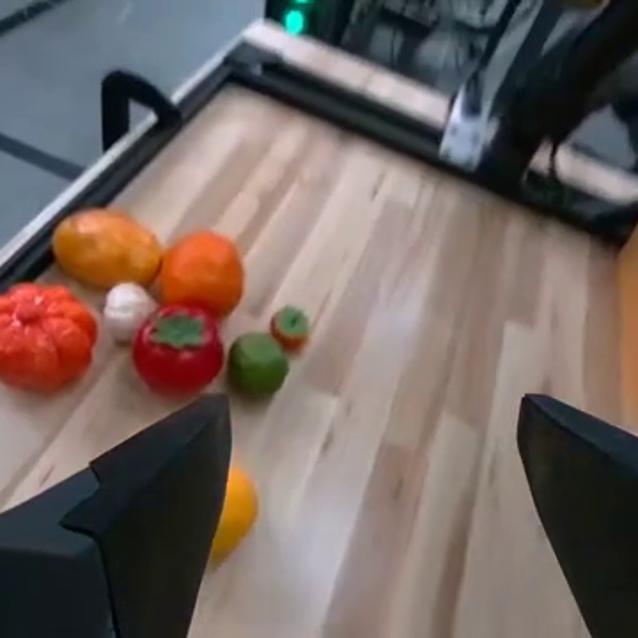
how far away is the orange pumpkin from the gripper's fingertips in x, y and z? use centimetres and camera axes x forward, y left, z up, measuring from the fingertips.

(28.3, 21.1, 1.2)

